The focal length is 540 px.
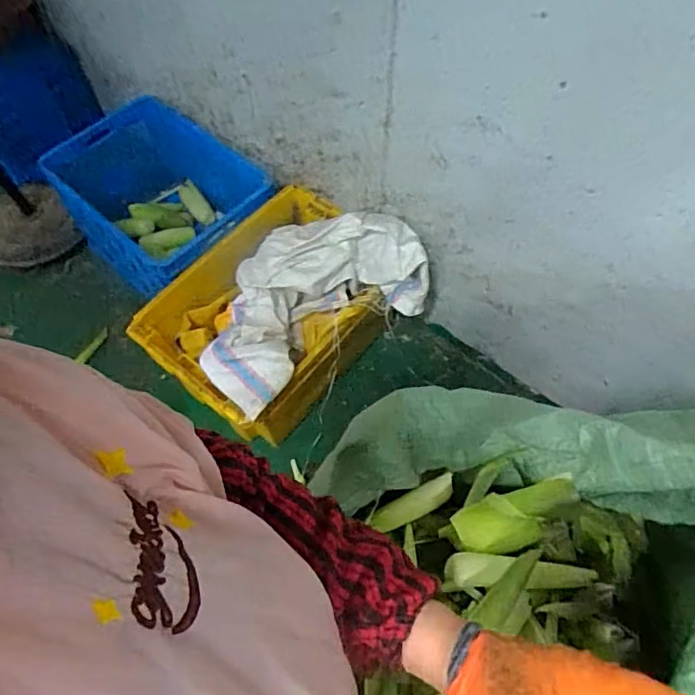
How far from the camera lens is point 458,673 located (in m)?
0.32

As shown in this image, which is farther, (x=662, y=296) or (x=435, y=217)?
(x=435, y=217)

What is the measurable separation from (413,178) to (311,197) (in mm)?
439

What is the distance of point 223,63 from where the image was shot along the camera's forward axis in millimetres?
1573

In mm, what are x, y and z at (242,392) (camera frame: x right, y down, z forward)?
(-238, 102, 1232)

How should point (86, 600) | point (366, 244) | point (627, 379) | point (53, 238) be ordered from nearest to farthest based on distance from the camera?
1. point (86, 600)
2. point (627, 379)
3. point (366, 244)
4. point (53, 238)

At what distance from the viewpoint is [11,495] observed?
0.704 feet

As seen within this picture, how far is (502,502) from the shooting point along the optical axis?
757 mm

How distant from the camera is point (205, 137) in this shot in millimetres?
1832

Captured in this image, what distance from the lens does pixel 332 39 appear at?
3.726 feet

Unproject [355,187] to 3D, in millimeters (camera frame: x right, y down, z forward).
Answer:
(21, -436, 1484)

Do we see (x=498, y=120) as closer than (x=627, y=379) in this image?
Yes

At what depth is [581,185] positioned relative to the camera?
0.96m

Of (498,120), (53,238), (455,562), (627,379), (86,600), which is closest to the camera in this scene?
(86,600)

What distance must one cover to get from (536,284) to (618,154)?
363 mm

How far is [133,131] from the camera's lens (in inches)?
77.07

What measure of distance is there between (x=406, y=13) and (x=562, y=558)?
2.935 feet

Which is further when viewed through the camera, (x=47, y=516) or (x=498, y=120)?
(x=498, y=120)

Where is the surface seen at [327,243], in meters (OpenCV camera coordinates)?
(-0.049, -0.257, 1.341)

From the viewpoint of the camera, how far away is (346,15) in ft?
3.39

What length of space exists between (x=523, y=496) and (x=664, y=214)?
0.52 meters

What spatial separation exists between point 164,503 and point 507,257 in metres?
1.06

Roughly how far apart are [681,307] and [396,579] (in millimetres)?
871
